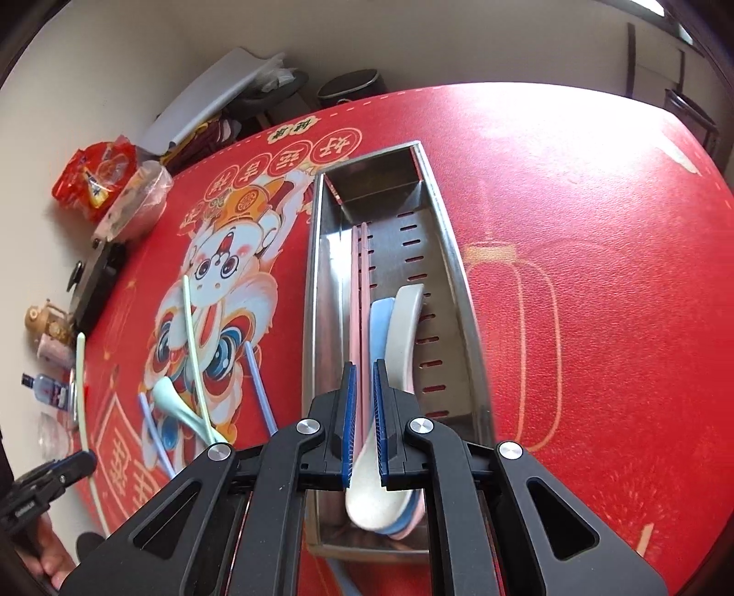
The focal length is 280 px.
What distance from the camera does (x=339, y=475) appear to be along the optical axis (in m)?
0.064

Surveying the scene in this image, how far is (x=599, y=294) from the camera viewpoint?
0.142m

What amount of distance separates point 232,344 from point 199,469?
192mm

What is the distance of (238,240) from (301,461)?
0.287m

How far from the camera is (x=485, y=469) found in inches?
2.53

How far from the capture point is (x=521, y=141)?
22.2 cm

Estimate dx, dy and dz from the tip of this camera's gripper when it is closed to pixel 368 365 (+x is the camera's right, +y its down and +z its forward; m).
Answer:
(0.003, 0.001, 0.044)

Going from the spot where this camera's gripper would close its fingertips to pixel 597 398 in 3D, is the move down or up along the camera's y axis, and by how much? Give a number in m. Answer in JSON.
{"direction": "down", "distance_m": 0.020}

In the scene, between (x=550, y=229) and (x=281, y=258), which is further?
(x=281, y=258)

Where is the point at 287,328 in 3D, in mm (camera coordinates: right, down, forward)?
(-59, 19, 219)

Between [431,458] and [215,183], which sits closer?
[431,458]

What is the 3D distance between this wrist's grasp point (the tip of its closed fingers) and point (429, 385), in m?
0.053

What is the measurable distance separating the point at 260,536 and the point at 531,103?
43.5 centimetres

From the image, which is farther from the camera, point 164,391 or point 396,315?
point 164,391

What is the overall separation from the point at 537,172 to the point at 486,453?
0.242m

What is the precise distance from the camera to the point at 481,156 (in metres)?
0.229

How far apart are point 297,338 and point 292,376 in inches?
1.16

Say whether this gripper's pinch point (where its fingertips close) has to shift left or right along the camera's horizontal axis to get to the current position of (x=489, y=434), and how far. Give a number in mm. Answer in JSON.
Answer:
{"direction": "right", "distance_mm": 55}

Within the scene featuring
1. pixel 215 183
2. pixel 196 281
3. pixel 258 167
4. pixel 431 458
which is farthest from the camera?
pixel 215 183

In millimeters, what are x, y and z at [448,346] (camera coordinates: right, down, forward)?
(53, 26, 168)

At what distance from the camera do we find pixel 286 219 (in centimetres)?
28.1

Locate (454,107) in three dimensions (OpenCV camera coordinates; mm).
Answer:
(118, -250, 282)

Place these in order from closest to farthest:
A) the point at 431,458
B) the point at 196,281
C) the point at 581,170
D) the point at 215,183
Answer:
1. the point at 431,458
2. the point at 581,170
3. the point at 196,281
4. the point at 215,183

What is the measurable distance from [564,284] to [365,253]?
151mm

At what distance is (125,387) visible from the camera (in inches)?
10.97

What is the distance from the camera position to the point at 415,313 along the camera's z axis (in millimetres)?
158

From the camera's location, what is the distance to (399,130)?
0.290 meters
